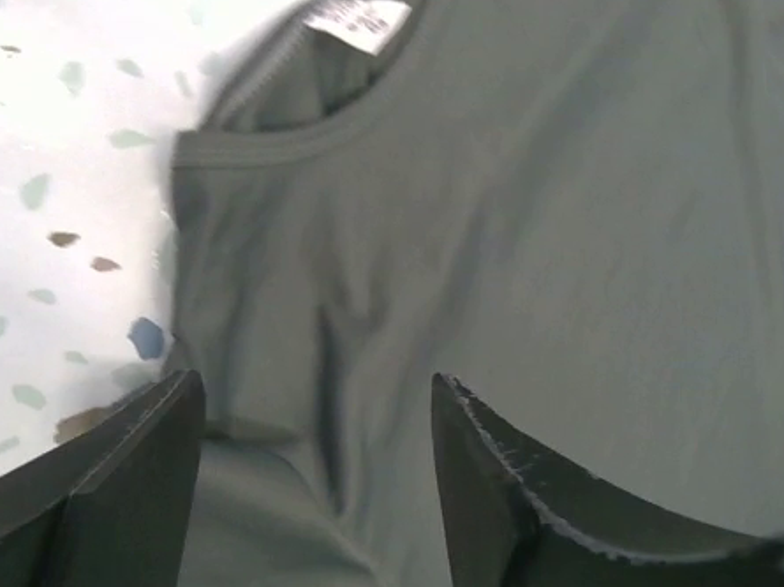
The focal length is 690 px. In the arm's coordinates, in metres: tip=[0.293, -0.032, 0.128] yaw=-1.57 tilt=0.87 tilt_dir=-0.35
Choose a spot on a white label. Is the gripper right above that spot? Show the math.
White label: at (363, 22)
Spot straight below the gripper: (209, 328)
Error right in the picture ~ 0.055 m
Error up in the picture ~ 0.115 m
Picture right, in the arm's axes = (cos(yaw), sin(yaw)) = (cos(-1.57), sin(-1.57)) = (0.001, -1.000)
Picture up, in the arm's axes = (-sin(yaw), cos(yaw)) = (1.000, 0.001)
Move = error right * picture right + error up * picture up = 0.055 * (0.001, -1.000) + 0.115 * (1.000, 0.001) = (0.115, -0.055) m
New position = tip + move = (0.293, -0.032) + (0.115, -0.055) = (0.408, -0.087) m
Length of the move = sqrt(0.115**2 + (-0.055)**2) = 0.127 m
Lined up (within 0.02 m)? 0.127 >= 0.02, so no
